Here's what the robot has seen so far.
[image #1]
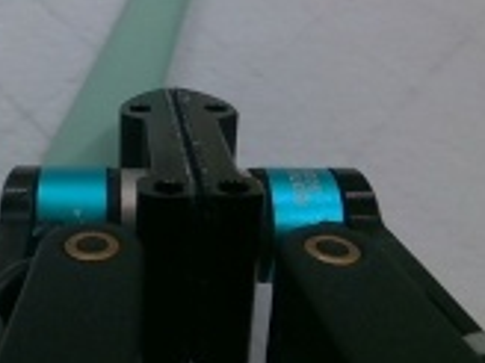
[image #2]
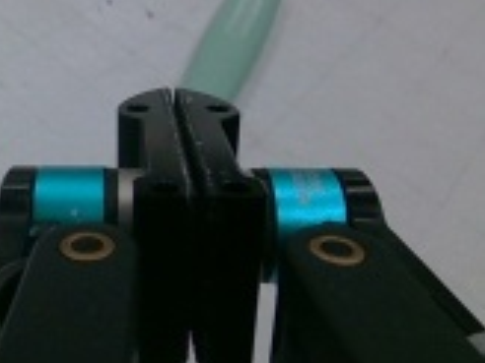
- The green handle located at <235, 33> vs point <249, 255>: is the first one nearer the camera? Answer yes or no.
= no
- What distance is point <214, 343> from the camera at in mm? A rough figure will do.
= 81
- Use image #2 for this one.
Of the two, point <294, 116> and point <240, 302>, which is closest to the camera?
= point <240, 302>
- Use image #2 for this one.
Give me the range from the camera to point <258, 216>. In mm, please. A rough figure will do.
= 81
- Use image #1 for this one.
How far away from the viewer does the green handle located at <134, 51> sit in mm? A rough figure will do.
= 125
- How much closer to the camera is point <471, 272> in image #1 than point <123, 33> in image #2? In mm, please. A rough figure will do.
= 80
